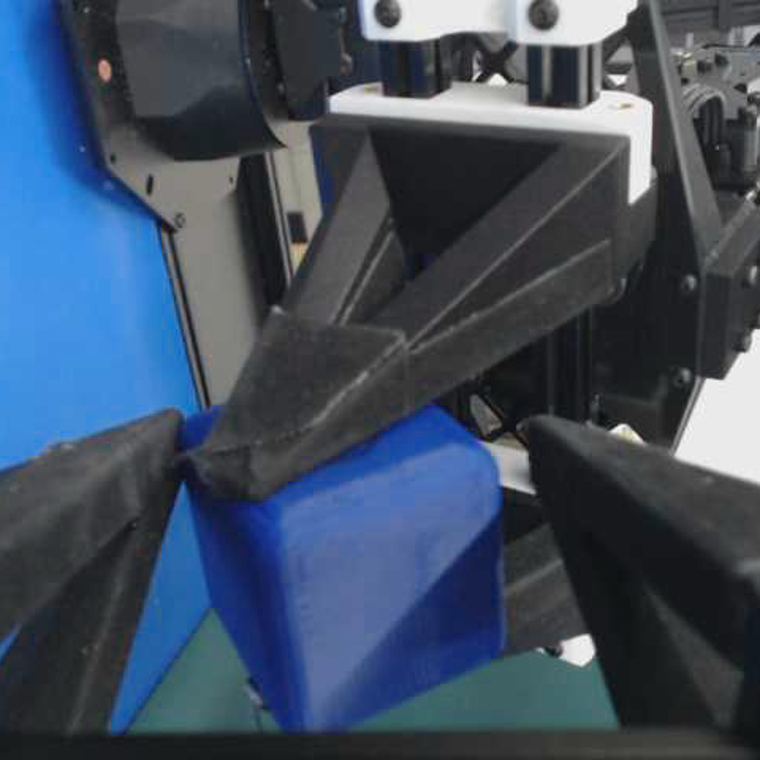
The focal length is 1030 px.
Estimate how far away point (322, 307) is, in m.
0.16
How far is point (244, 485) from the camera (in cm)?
13.8
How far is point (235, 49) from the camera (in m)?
0.54
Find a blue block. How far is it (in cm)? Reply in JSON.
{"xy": [355, 585], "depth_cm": 14.2}
